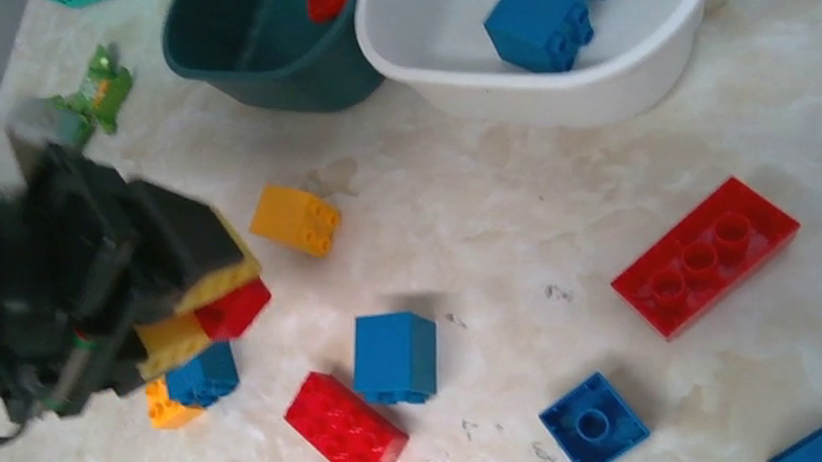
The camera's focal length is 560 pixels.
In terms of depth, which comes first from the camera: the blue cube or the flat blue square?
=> the flat blue square
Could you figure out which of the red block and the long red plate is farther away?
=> the red block
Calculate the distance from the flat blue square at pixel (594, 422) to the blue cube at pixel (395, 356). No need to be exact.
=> 4 inches
